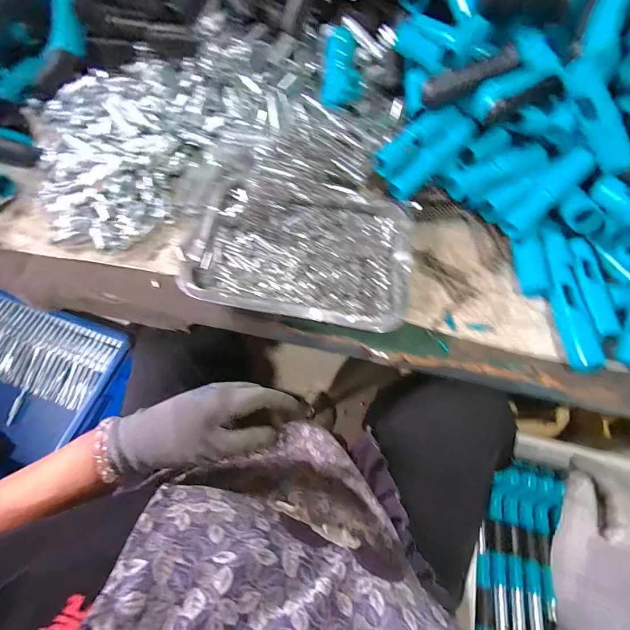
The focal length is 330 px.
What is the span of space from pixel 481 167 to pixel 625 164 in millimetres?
146

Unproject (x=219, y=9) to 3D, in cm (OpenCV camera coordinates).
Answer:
(-14.1, -45.2, 48.3)

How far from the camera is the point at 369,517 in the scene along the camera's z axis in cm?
36.2

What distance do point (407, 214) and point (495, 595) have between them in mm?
777

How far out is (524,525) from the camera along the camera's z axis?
457mm

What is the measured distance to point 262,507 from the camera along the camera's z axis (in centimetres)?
24.9

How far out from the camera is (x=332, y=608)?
0.627 feet

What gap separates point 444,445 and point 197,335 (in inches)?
15.29

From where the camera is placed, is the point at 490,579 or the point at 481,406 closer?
the point at 481,406

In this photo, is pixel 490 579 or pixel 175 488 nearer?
pixel 175 488

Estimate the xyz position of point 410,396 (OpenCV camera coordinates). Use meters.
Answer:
(0.146, 0.125, 0.499)

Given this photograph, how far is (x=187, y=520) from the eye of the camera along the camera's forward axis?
0.701 feet

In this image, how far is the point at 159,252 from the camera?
1.333 ft

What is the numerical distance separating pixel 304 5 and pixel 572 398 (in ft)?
2.116

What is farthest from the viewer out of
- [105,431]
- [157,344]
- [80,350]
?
[80,350]

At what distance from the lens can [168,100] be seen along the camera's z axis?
1.415 feet

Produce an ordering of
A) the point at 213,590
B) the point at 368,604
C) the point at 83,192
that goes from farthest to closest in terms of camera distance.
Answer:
the point at 83,192
the point at 368,604
the point at 213,590

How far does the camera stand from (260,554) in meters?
0.205

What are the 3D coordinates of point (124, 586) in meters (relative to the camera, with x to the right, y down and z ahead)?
(-0.099, 0.141, 0.169)

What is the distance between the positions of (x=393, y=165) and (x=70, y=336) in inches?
25.93

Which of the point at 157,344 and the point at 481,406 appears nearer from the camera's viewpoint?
the point at 481,406

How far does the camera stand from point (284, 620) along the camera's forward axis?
178 millimetres

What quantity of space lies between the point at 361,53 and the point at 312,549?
1.982ft
